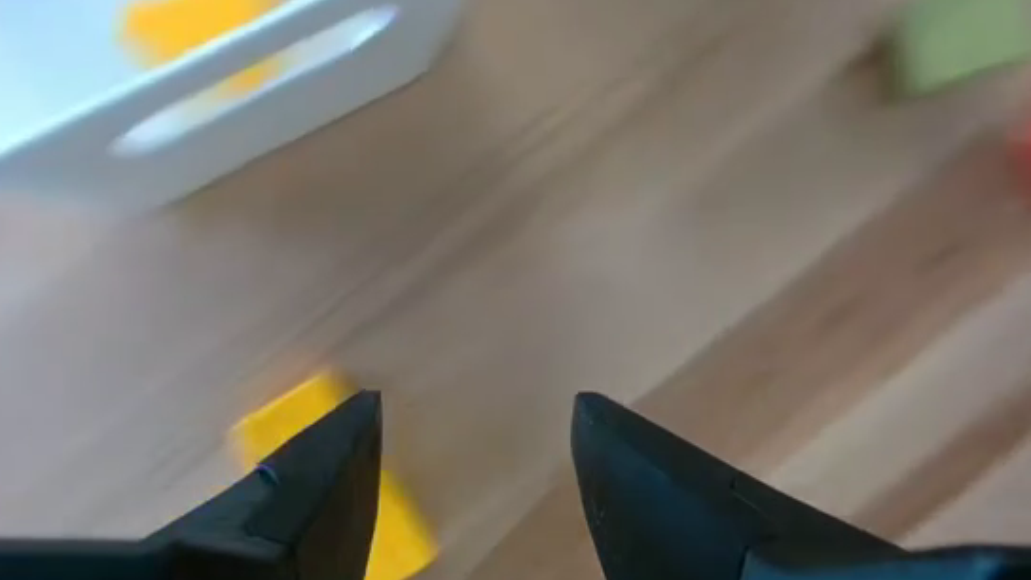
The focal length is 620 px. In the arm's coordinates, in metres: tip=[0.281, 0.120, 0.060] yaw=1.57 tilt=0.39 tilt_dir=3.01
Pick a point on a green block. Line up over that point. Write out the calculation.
Green block: pixel (963, 35)
Where the gripper would land: (452, 389)
Error right in the image ~ 0.150 m
Error up in the image ~ 0.104 m
Image right, in the arm's axes = (cos(yaw), sin(yaw)) = (cos(1.57), sin(1.57)) = (0.001, 1.000)
Image up, in the arm's axes = (-sin(yaw), cos(yaw)) = (-1.000, 0.001)
Move = error right * image right + error up * image up = 0.150 * (0.001, 1.000) + 0.104 * (-1.000, 0.001) = (-0.104, 0.150) m
Goal = tip + move = (0.281, 0.120) + (-0.104, 0.150) = (0.177, 0.270) m
Length of the move = sqrt((-0.104)**2 + 0.150**2) = 0.183 m
Lined up already (within 0.02 m)? 0.183 >= 0.02, so no
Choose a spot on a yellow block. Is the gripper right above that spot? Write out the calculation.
Yellow block: pixel (402, 544)
Where the gripper would land: (452, 389)
Error right in the image ~ -0.016 m
Error up in the image ~ -0.042 m
Image right, in the arm's axes = (cos(yaw), sin(yaw)) = (cos(1.57), sin(1.57)) = (0.001, 1.000)
Image up, in the arm's axes = (-sin(yaw), cos(yaw)) = (-1.000, 0.001)
Move = error right * image right + error up * image up = -0.016 * (0.001, 1.000) + (-0.042) * (-1.000, 0.001) = (0.042, -0.016) m
Goal = tip + move = (0.281, 0.120) + (0.042, -0.016) = (0.323, 0.104) m
Length of the move = sqrt(0.042**2 + (-0.016)**2) = 0.045 m
Lined up (within 0.02 m)? 0.045 >= 0.02, so no
